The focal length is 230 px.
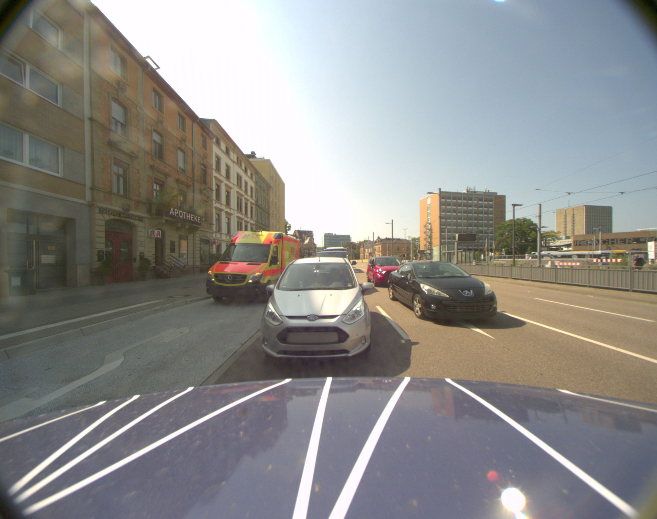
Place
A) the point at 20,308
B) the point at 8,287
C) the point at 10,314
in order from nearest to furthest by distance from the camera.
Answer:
the point at 10,314 < the point at 20,308 < the point at 8,287

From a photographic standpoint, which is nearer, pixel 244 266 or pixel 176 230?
pixel 244 266

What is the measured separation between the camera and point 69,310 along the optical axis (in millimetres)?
7100

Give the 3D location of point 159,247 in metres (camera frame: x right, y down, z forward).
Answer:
(-13.47, -1.12, 18.24)

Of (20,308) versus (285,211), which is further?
(285,211)

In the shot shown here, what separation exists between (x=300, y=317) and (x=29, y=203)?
14977 millimetres

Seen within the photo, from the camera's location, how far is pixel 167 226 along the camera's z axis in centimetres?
1840

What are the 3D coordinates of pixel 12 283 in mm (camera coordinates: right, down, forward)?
(-12027, 809, 8745)

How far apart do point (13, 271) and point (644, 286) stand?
24980 millimetres

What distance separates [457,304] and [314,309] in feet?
10.8

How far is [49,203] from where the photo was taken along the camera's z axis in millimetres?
10871

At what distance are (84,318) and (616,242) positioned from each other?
9143 centimetres

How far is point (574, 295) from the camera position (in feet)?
32.5

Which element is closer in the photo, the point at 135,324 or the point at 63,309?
the point at 135,324

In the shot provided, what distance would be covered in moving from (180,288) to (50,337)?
29.2ft

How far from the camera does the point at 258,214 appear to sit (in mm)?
41302

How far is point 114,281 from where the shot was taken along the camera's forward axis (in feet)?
46.6

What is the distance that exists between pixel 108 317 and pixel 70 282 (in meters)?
10.00

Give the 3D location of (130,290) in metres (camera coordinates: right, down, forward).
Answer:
(-10.26, 1.46, 11.89)

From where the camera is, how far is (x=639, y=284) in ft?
27.2

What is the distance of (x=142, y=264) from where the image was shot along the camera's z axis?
15530mm

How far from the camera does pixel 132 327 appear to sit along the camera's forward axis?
5361 millimetres

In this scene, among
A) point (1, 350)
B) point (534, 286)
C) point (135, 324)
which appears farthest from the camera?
point (534, 286)
